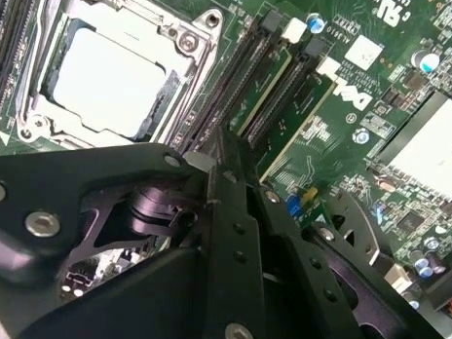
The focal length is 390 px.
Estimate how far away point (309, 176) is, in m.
0.207
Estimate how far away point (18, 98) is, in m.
0.188
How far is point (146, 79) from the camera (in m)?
0.176
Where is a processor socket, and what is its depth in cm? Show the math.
Location: (114, 75)
Edges: (35, 28), (192, 103)
Span in the image = √((192 − 35)² + (103 − 28)²) = 174 px
Actual span ≈ 7.7 cm
Depth = focal length × actual span / span in the image = 390 × 7.7 / 174 = 17.3 cm
